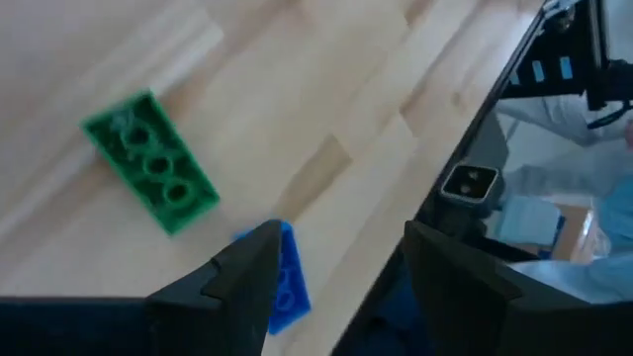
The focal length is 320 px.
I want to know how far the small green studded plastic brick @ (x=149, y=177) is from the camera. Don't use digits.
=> six inches
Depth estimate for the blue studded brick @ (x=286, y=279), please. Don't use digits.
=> eight inches
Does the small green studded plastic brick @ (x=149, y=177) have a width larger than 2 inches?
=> nope
